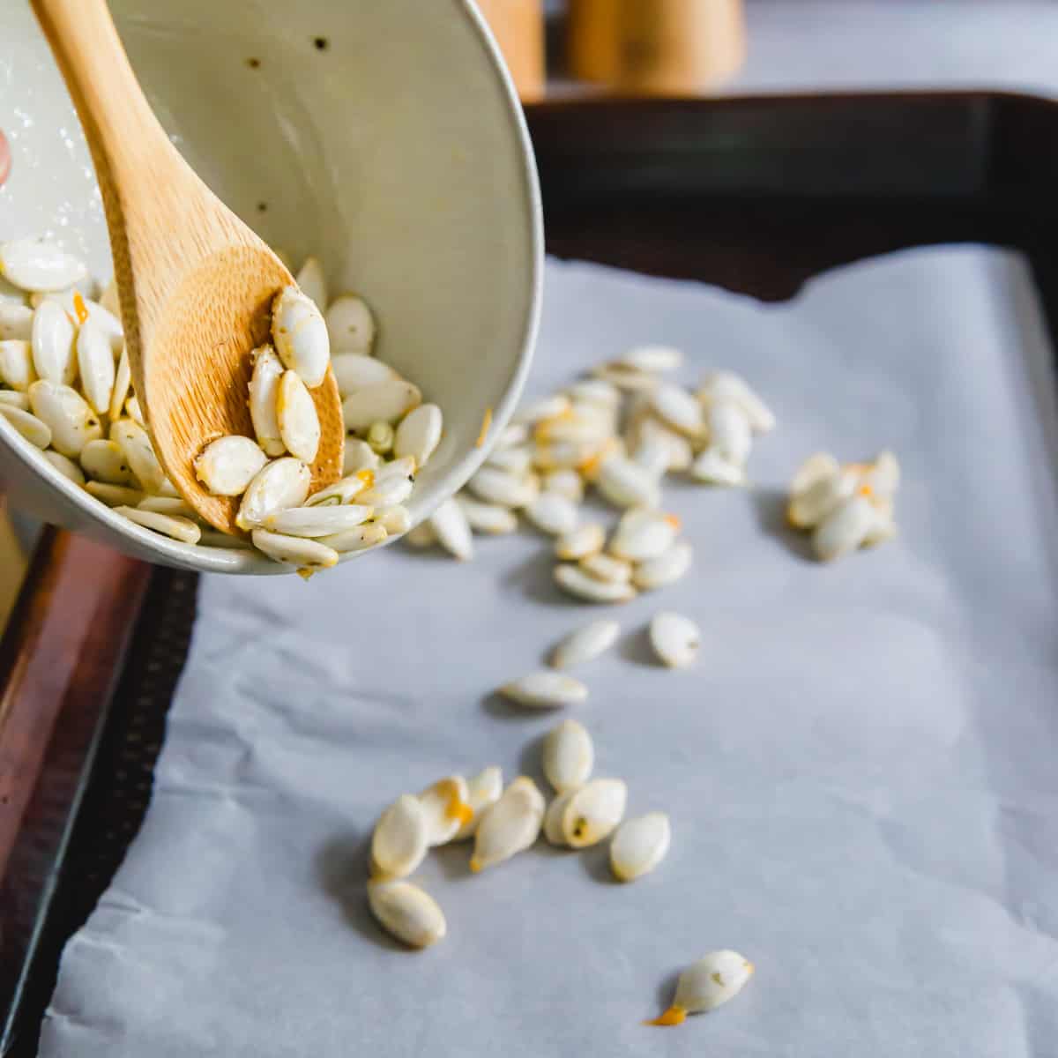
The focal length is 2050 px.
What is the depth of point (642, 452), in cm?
46.5
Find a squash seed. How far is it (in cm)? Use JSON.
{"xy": [265, 398], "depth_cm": 35.2}
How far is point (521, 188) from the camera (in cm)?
35.8
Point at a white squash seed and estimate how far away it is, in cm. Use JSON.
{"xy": [707, 985], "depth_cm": 35.4}
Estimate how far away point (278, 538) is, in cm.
34.2
